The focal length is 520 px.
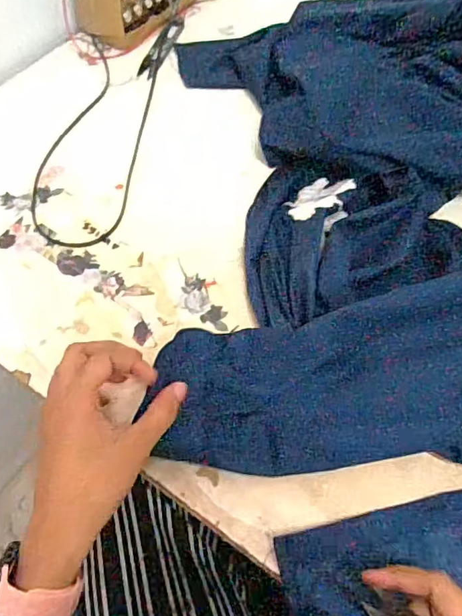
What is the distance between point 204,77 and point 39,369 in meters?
0.387

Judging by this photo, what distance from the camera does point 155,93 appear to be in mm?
599

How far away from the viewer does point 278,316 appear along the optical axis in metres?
0.422

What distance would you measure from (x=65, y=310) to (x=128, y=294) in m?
0.057

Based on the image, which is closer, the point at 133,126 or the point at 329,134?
the point at 329,134

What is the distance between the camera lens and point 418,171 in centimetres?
49.3

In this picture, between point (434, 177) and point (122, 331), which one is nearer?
point (122, 331)

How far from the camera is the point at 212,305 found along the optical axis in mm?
458

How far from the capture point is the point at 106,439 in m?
0.330

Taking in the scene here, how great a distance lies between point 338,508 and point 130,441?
0.162 metres

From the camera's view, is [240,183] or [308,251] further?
[240,183]

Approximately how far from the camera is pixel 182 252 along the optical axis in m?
0.486

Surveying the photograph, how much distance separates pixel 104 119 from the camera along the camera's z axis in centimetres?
57.3

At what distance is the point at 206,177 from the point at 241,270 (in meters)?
0.119

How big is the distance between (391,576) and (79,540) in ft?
0.628

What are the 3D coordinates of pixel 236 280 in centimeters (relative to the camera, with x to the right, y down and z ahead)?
(0.4, -2.5, 47.1)

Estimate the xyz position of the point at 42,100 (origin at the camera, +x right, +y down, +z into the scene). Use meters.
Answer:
(-0.213, -0.233, 0.586)

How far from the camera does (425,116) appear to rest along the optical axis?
508mm

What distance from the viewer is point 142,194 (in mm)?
523

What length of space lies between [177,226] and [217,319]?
0.110 metres

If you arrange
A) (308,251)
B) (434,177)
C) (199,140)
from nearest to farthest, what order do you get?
(308,251), (434,177), (199,140)

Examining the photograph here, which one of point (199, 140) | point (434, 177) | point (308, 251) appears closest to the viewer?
point (308, 251)

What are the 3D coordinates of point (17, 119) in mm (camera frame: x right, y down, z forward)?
(-234, -205, 566)
